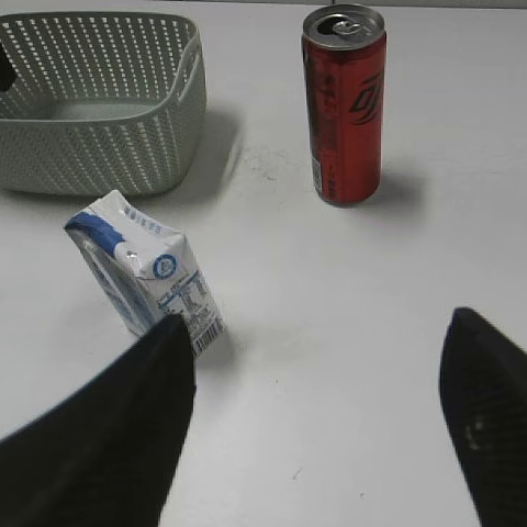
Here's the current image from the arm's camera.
**Question:** Required end-effector translation to the can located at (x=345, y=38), in cm? No need to be exact.
**Answer:** right 2, up 5, forward 25

